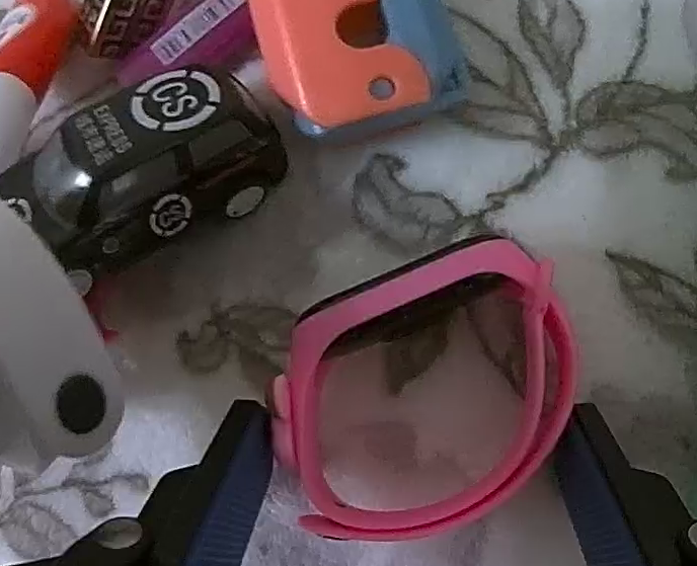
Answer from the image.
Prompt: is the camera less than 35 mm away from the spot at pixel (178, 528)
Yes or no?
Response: No

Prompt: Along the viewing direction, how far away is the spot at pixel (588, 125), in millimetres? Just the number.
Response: 130

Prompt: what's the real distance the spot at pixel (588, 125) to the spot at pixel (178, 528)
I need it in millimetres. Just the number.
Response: 116

